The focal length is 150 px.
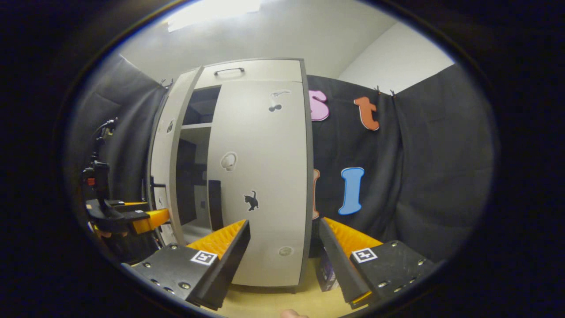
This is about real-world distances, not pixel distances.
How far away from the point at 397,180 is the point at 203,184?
1102 millimetres

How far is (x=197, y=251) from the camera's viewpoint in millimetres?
66

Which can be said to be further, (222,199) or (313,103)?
(313,103)

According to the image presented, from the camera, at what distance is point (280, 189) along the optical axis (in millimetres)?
372

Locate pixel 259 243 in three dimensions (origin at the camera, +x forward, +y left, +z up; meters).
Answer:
(0.360, 0.072, -0.278)

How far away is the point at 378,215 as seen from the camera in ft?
2.20

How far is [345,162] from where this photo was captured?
0.70 meters

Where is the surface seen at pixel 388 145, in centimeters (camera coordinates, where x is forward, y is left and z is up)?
(65.9, -61.7, 11.0)

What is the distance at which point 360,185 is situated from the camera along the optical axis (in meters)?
0.70

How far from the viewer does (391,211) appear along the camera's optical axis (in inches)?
25.94

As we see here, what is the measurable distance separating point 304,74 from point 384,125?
616 millimetres

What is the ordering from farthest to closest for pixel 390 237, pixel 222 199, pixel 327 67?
pixel 327 67, pixel 390 237, pixel 222 199

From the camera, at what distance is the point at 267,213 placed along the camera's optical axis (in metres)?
0.37

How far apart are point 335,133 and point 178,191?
0.85 meters

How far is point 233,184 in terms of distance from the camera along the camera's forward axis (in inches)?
14.47

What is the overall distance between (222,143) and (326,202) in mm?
610

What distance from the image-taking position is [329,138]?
70.4cm

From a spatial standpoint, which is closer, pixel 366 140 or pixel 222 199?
pixel 222 199

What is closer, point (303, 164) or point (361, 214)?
point (303, 164)

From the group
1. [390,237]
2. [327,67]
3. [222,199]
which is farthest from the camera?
[327,67]

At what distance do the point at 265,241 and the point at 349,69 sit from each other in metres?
1.99

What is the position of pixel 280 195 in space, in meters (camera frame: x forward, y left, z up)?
(0.371, 0.009, -0.103)

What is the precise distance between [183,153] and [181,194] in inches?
8.66
